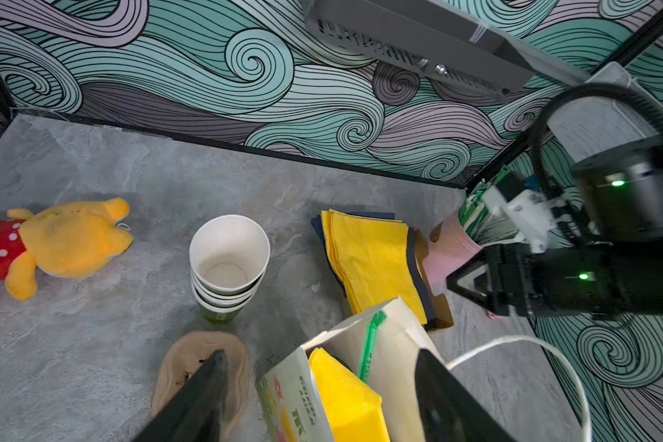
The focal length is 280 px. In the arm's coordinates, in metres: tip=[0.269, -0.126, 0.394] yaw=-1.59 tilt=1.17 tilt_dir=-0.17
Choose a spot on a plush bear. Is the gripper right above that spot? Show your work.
Plush bear: at (60, 238)
Going straight down, the gripper lands at: (221, 424)
Error right in the image ≈ -0.249 m
Error up in the image ≈ 0.178 m
Image right, in the arm's axes = (cos(yaw), sin(yaw)) = (cos(-1.59), sin(-1.59)) = (-0.019, -1.000)
Image up, in the arm's axes = (-sin(yaw), cos(yaw)) = (1.000, -0.019)
Move = error right * image right + error up * image up = -0.249 * (-0.019, -1.000) + 0.178 * (1.000, -0.019) = (0.183, 0.246) m
Target = tip + move = (0.269, -0.126) + (0.183, 0.246) = (0.452, 0.120) m
Length of the move = sqrt(0.183^2 + 0.246^2) = 0.307 m
Lined up (within 0.02 m)? 0.307 >= 0.02, so no
